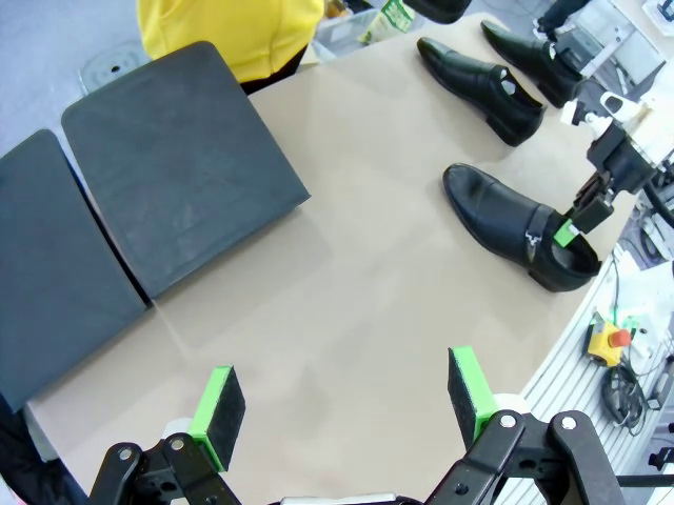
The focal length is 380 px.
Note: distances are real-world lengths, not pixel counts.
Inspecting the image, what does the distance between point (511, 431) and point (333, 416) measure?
14.91 inches

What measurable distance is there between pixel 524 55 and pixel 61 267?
90.2cm

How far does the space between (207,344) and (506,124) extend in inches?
22.94

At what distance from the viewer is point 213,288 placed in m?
0.45

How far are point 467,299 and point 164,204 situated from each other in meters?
0.41

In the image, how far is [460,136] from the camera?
611 millimetres

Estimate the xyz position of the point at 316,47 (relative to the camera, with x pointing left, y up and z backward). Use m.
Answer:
(0.106, 0.987, -1.604)

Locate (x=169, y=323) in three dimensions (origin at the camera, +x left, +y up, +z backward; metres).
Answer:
(0.203, -0.078, -0.421)

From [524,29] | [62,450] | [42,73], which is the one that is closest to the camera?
[62,450]

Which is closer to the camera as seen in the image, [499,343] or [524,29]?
[499,343]

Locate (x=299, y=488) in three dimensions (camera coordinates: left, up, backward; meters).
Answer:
(0.047, -0.272, -0.394)

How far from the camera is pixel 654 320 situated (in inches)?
25.83

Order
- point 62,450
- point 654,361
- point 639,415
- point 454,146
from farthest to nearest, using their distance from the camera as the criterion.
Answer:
point 654,361 → point 639,415 → point 454,146 → point 62,450

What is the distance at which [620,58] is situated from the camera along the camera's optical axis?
2.42m

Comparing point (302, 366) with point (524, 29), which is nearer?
point (302, 366)

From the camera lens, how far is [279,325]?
0.45m

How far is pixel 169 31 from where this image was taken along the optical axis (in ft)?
1.72

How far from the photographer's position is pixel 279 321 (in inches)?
17.83

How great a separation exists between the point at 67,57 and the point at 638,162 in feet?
7.84

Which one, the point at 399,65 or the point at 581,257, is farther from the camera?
the point at 399,65

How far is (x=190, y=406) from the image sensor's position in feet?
1.31

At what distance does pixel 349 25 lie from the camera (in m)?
1.68

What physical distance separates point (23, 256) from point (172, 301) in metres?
0.19
